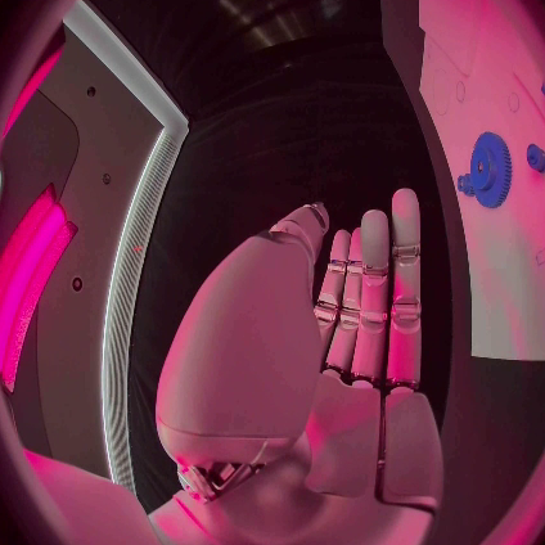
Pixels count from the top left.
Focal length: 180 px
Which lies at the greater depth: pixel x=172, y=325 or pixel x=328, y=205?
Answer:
pixel x=172, y=325
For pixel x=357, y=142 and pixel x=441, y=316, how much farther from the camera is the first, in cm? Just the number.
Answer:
28.9
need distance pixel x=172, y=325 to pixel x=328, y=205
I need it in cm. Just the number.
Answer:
101.7
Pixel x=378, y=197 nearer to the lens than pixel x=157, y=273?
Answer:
yes
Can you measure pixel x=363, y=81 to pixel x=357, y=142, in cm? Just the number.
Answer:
45.9
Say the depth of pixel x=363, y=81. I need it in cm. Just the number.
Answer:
73.9
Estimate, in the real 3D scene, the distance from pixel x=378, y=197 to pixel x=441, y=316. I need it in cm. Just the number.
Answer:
44.2
